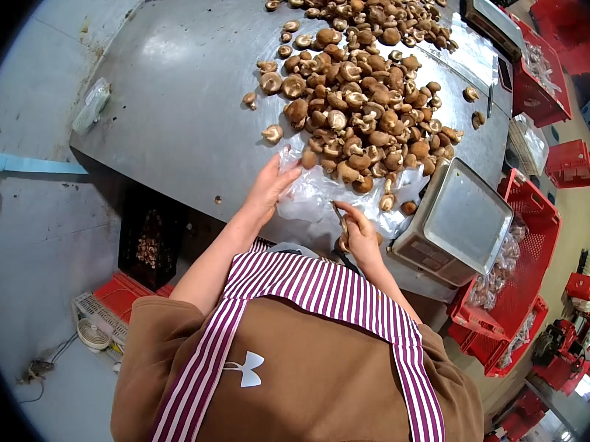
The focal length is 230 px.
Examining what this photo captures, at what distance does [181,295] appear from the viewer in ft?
1.142

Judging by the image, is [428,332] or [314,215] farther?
[314,215]

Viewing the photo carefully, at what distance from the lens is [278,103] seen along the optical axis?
571 millimetres

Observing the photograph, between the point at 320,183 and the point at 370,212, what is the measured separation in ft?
0.575

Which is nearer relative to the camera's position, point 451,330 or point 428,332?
point 428,332

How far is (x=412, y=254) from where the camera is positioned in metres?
0.586

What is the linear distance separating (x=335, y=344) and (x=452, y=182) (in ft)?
1.680

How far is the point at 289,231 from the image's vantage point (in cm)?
65.8

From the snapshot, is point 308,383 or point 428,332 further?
point 428,332

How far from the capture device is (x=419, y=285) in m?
0.632

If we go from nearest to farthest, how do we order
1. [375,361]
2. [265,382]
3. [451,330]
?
[265,382]
[375,361]
[451,330]

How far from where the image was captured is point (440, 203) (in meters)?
0.492

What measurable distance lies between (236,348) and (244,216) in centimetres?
24.4

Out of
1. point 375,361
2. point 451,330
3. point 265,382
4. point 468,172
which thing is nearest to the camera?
point 265,382

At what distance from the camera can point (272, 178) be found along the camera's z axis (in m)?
0.410

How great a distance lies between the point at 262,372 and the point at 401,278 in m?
0.584

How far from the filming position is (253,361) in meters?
0.185

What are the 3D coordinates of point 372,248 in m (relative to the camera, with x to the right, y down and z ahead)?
(0.146, 0.052, 0.409)

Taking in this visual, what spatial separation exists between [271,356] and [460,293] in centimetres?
78.0

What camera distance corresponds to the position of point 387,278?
15.55 inches

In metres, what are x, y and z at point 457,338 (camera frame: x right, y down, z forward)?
(1.226, 0.918, 1.224)

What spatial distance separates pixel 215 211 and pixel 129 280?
3.914 feet

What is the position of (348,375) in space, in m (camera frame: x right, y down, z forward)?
(0.050, 0.153, 0.181)
